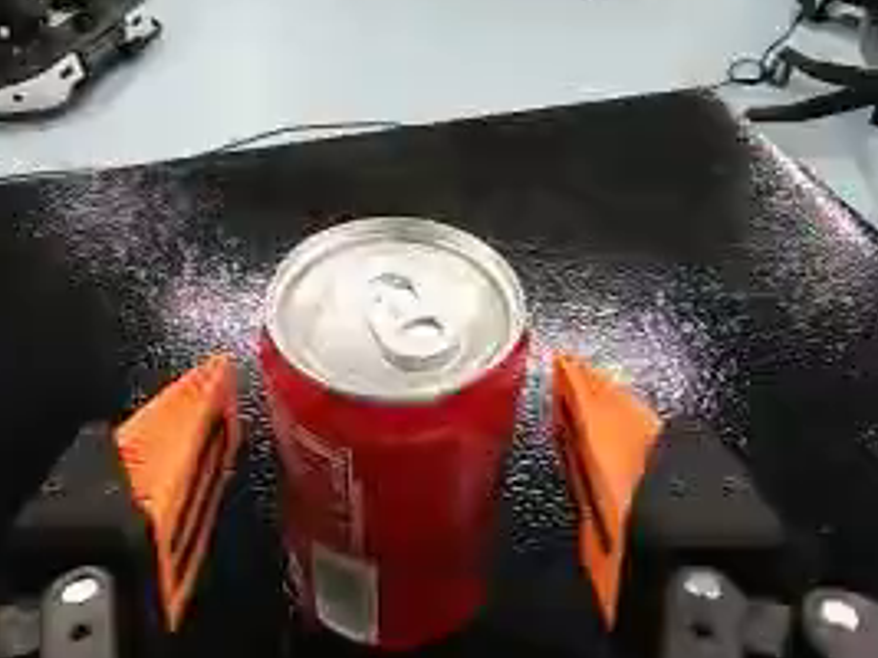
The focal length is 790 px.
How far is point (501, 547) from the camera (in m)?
0.232
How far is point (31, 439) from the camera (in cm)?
26.0
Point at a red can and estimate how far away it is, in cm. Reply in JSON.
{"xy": [396, 340], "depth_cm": 15.2}
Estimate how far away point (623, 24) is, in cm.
238.6
